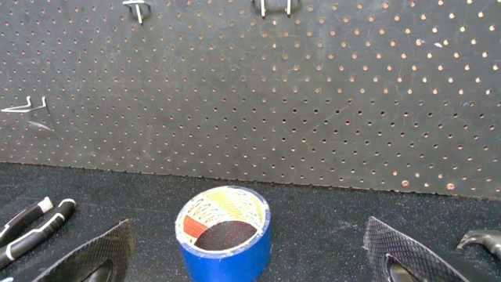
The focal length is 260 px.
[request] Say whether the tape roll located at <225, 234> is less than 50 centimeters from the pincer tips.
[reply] yes
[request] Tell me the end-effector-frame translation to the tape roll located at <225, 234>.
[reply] left: 2.9 centimeters, down: 15.4 centimeters and forward: 13.3 centimeters
